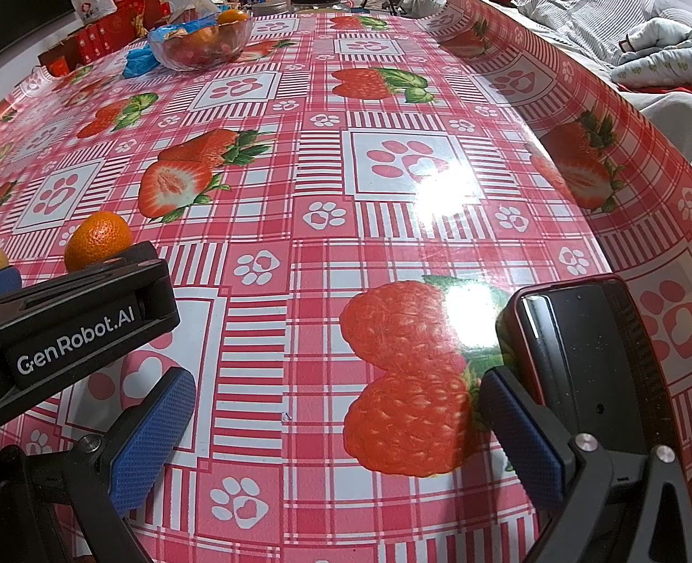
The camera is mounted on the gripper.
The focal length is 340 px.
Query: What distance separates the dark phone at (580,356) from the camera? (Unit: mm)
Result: 89
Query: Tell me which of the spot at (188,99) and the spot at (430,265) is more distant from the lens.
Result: spot at (188,99)
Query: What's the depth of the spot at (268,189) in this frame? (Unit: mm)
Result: 148
